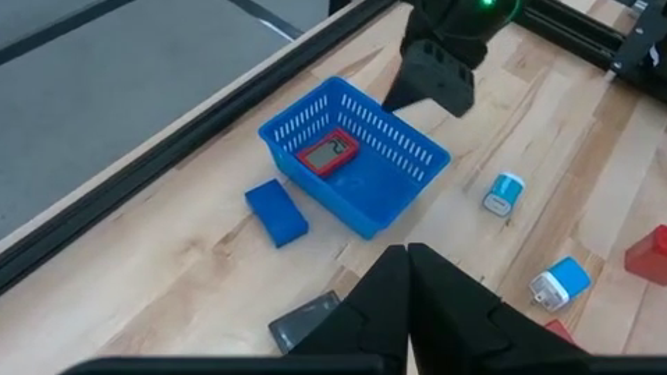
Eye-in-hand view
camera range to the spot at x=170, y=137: 46 centimetres
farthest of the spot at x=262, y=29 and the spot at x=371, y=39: the spot at x=262, y=29
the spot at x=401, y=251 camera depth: 10 centimetres
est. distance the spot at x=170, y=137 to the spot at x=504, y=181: 34 centimetres
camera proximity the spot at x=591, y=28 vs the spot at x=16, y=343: the spot at x=16, y=343
